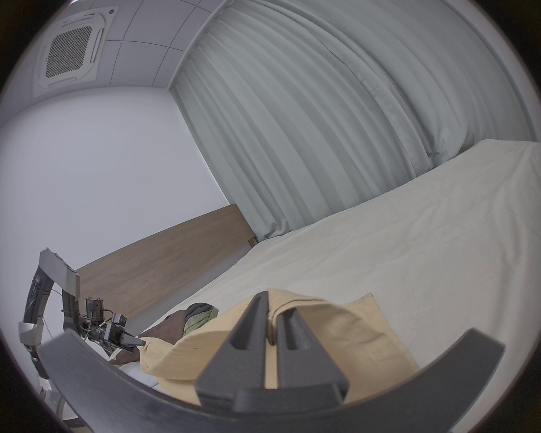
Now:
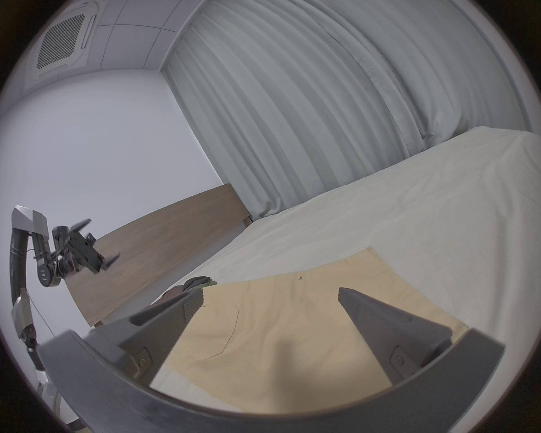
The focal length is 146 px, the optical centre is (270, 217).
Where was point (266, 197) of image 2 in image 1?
[272, 219]
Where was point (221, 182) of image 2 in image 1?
[227, 202]
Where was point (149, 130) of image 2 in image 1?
[157, 149]
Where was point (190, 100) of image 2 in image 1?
[198, 120]
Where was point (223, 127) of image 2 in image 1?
[230, 148]
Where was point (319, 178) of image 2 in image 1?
[325, 200]
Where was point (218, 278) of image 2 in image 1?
[220, 305]
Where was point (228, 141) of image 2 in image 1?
[234, 163]
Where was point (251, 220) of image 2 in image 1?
[256, 241]
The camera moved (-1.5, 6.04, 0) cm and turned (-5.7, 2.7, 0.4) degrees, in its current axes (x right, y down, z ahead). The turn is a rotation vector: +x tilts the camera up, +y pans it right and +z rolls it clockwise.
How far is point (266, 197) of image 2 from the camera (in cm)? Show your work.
In image 1: (272, 219)
Lens distortion: small
Without the rotation = (272, 219) rotated by (5.7, -2.7, -0.4) degrees = (265, 204)
Shift in y = 204 - 197 = 7 px, too small to triangulate
Depth by eye ≈ 127.3 cm
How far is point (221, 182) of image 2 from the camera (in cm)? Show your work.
In image 1: (227, 202)
Lens distortion: small
Without the rotation = (227, 202) rotated by (5.7, -2.7, -0.4) degrees = (219, 187)
Shift in y = 187 - 182 = 5 px, too small to triangulate
Depth by eye ≈ 142.1 cm
